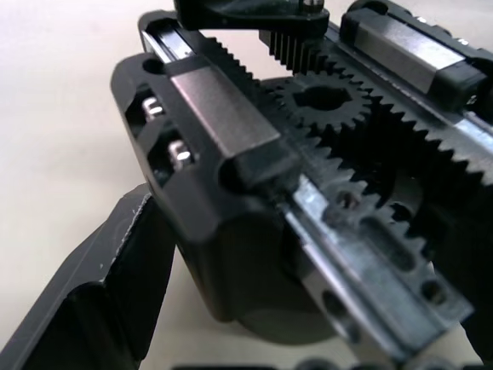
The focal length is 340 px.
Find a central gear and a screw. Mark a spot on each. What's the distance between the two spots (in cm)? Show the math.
Central gear: at (318, 101), depth ≈ 6.8 cm
Screw: at (311, 1), depth ≈ 7.3 cm
Difference across the image ≈ 2.3 cm
Depth difference = 7.3 - 6.8 = 0.5 cm
Distance = √(difference across the image² + depth difference²) = √(2.3² + 0.5²) = 2.4 cm
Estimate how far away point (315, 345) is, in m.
0.083
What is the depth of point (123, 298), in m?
0.062
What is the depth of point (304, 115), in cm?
6.2
